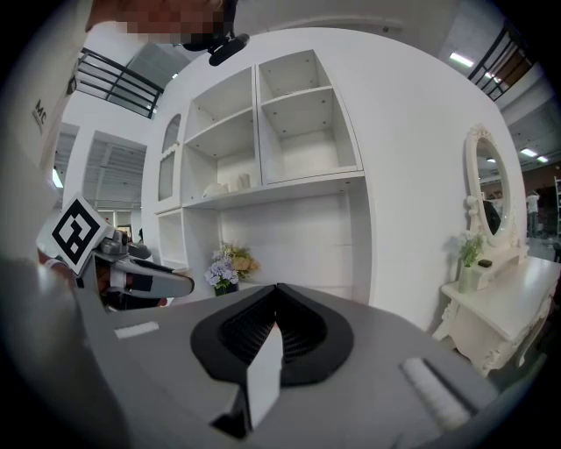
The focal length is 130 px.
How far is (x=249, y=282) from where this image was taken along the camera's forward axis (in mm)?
722

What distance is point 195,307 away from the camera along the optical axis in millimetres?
63

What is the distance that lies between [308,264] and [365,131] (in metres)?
0.714

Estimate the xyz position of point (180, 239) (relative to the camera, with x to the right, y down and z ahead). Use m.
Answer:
(-0.657, 0.118, 0.747)

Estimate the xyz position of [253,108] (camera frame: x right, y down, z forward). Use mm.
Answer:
(-99, -427, 404)

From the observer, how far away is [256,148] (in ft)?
1.332

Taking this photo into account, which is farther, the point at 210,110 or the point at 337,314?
the point at 210,110

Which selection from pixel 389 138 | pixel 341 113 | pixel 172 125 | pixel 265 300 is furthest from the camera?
pixel 172 125

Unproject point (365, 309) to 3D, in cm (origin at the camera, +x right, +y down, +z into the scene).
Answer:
(4.9, 5.1, 6.1)

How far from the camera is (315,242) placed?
612mm

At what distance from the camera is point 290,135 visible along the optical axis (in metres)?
0.608

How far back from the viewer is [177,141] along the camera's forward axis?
0.531m

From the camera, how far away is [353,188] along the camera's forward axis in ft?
1.482

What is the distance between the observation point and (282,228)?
2.159 ft

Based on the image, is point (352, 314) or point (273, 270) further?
point (273, 270)

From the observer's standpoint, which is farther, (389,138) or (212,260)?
(212,260)

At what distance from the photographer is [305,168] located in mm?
604

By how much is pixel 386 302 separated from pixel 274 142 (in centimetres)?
92.8

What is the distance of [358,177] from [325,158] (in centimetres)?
30.1

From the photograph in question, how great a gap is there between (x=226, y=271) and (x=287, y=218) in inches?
14.90

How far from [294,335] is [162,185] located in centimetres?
89.0

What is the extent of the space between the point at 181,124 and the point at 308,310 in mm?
938

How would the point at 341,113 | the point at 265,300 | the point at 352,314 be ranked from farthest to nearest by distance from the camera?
1. the point at 341,113
2. the point at 265,300
3. the point at 352,314
